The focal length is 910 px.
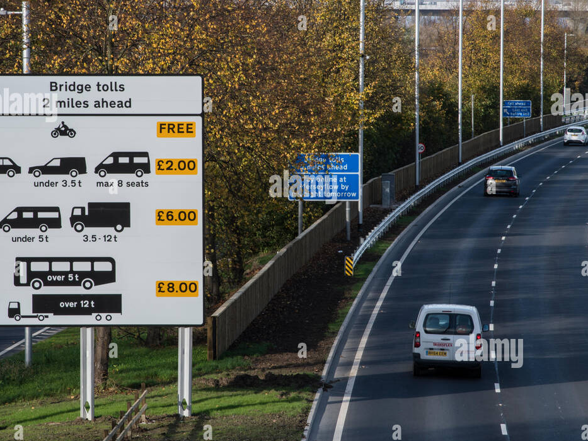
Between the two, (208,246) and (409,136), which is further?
(409,136)

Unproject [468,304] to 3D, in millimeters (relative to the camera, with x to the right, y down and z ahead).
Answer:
(5654, 2724, 29472)

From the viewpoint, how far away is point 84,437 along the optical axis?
15.2 metres

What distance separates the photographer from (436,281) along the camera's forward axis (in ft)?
108

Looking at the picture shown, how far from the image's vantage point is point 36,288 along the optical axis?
580 inches

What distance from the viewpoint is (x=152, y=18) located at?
22.9 metres

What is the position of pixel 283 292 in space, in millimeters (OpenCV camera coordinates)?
(-377, 2518, 32110)

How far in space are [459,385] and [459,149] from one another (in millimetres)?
41782

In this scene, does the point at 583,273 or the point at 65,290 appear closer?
the point at 65,290

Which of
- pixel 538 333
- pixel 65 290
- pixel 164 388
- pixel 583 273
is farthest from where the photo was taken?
pixel 583 273

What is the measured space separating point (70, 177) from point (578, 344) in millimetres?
15918

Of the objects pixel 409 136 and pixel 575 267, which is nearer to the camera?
pixel 575 267

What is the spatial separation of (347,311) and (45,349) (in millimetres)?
9521

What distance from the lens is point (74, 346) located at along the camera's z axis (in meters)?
28.6

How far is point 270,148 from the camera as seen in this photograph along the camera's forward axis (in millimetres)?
24750

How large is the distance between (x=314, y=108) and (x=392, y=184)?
17.0m

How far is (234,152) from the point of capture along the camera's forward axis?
23.3 meters

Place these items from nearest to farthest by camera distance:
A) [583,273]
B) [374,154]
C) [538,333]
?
[538,333] < [583,273] < [374,154]

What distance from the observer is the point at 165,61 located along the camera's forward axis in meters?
21.3

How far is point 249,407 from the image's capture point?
18.8 metres

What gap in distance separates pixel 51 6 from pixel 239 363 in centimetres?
1114

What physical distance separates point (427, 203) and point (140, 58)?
31.0m

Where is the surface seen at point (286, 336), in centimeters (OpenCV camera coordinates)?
(-22, 338, 2664)
